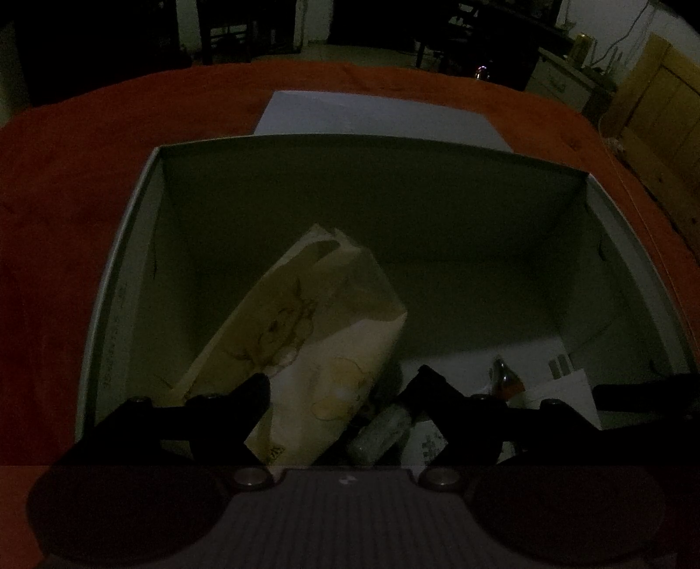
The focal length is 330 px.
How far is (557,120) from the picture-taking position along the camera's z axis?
653 mm

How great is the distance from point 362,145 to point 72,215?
359 millimetres

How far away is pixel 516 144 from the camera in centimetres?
48.6

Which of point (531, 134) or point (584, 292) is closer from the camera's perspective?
point (584, 292)

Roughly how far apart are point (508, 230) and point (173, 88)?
66.2 cm

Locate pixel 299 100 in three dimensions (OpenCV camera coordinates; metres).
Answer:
(-0.069, -0.277, 0.405)

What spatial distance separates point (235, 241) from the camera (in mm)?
219

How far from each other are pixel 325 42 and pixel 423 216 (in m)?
3.402

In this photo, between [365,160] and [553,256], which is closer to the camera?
[365,160]

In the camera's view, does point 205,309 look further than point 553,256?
No

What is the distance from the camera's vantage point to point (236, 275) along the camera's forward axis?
0.239 m

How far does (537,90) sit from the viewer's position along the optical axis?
40.41 inches

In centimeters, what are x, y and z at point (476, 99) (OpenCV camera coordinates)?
(28.7, -43.7, 59.7)

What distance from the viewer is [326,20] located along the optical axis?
2.344 m

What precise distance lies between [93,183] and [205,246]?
28.0 cm

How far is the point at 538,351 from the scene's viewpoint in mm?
250

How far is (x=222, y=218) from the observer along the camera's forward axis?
0.668 ft

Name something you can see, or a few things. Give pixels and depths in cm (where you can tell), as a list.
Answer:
- cream tissue pack (315, 333)
- flat white sheet (376, 110): 40.5 cm
- pale cylinder (385, 433)
- open white box (145, 210)
